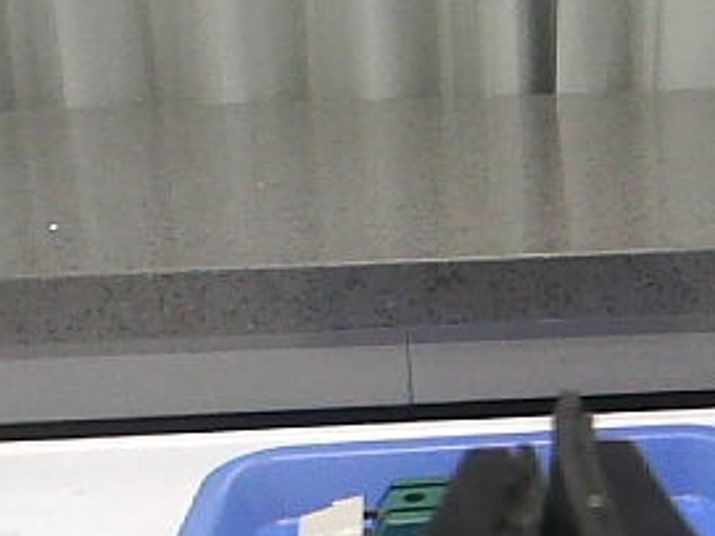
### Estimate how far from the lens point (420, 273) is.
71.7 cm

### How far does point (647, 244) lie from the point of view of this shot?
71.5 cm

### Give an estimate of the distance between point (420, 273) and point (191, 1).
72.3 cm

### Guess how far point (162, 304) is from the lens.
73.6 cm

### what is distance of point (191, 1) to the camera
135.5 cm

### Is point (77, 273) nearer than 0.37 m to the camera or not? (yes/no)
no

